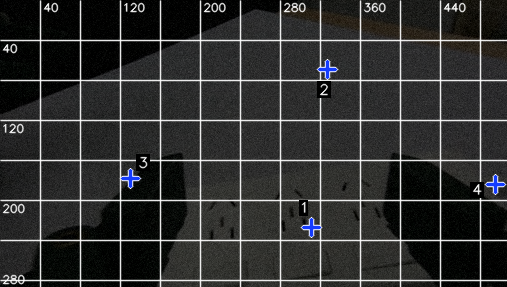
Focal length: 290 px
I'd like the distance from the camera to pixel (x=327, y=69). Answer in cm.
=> 36.3 cm
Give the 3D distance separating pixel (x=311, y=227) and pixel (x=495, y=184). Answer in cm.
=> 13.0 cm
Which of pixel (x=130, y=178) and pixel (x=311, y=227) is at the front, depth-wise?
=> pixel (x=311, y=227)
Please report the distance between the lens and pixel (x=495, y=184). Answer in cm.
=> 19.0 cm
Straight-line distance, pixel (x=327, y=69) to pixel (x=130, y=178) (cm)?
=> 25.6 cm
